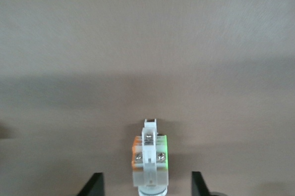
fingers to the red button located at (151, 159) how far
The Euclidean distance from the gripper fingertips to the red button located at (151, 159) is 22 mm.
